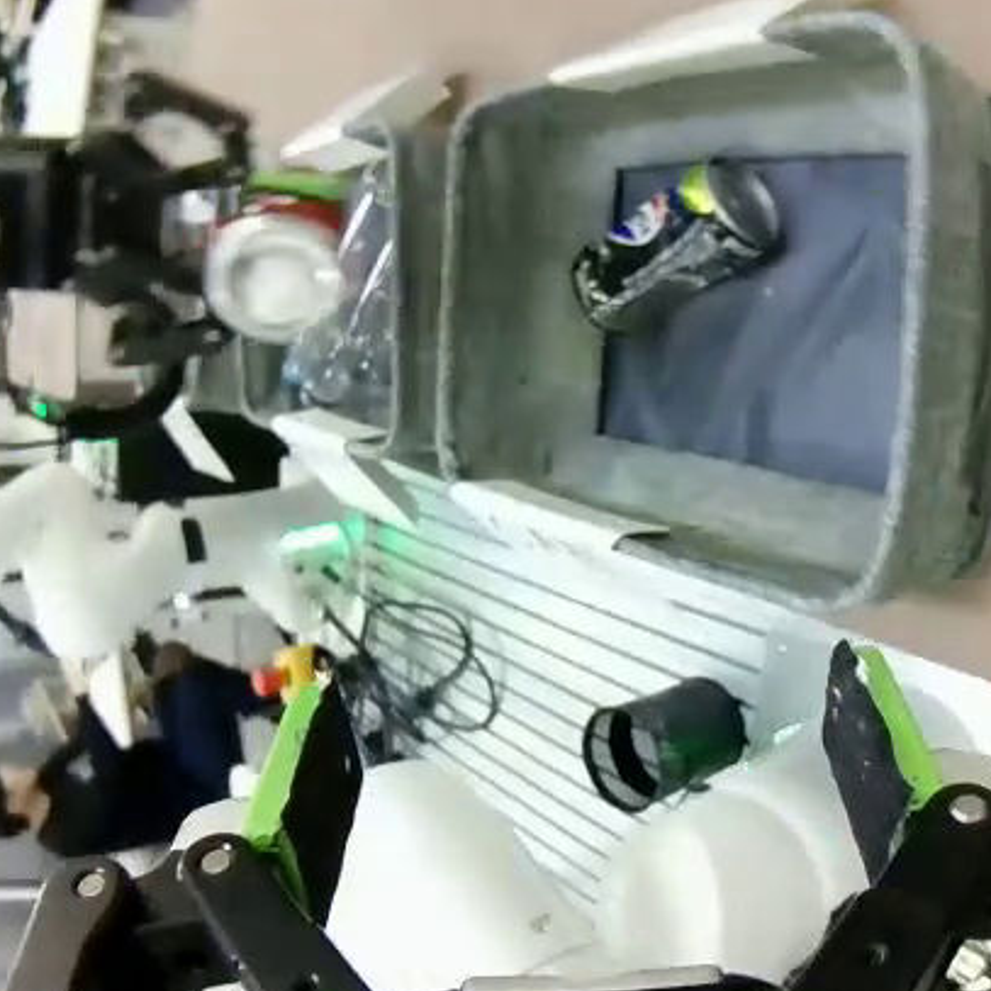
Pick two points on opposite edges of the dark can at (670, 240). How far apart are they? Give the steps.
True size: about 5.3 cm
Opposite edges: (650, 201), (698, 291)
Size in pixels = sqrt((698 - 650)^2 + (291 - 201)^2) = 102 px
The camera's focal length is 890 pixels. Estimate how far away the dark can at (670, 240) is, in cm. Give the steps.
Depth = focal length * true size / size in pixels = 890 * 5.3 / 102 = 46.2 cm
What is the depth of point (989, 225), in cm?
31.7
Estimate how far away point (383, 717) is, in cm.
106.0
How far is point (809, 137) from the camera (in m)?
0.40
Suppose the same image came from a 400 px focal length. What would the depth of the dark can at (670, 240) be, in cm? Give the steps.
Depth = focal length * true size / size in pixels = 400 * 5.3 / 102 = 20.8 cm
